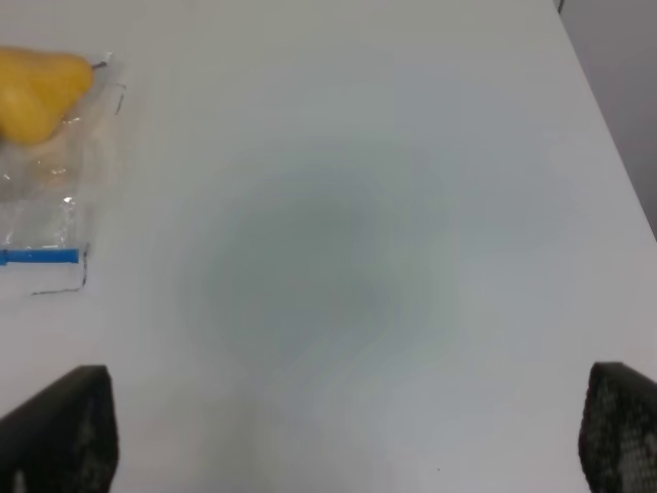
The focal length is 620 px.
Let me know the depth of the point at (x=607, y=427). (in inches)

Around 4.8 inches.

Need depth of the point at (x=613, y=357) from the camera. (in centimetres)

About 41.5 centimetres from the camera.

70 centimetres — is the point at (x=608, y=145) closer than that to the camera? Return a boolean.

true

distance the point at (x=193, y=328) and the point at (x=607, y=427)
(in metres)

About 0.339 metres.

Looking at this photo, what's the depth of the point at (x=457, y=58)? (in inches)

About 23.8 inches.

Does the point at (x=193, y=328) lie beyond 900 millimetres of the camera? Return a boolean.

false

